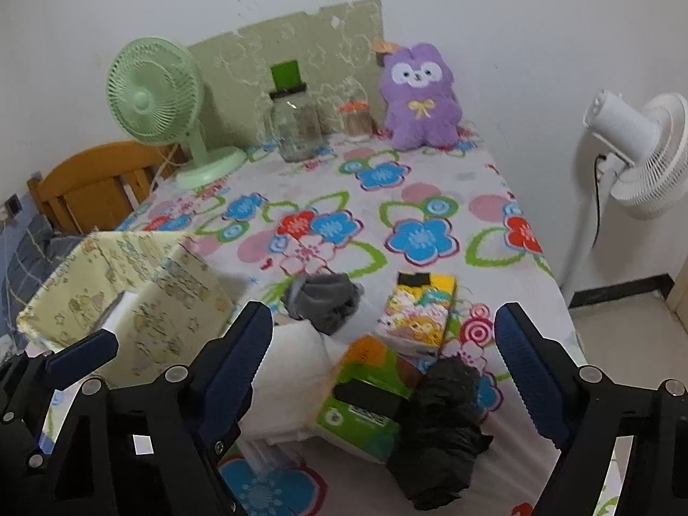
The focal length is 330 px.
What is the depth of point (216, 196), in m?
0.534
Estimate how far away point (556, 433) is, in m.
0.060
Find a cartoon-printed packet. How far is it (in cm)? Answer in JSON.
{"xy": [413, 323], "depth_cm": 23.5}
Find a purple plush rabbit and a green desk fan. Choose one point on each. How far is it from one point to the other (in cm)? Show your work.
Purple plush rabbit: at (416, 83), depth ~ 54.4 cm
Green desk fan: at (155, 90), depth ~ 43.5 cm
Gap across the image ~ 45.0 cm
Depth gap = 54.4 - 43.5 = 10.9 cm
Distance = sqrt(gap across the image**2 + depth gap**2) = sqrt(45.0**2 + 10.9**2) = 46.3 cm
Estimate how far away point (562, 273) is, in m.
0.923
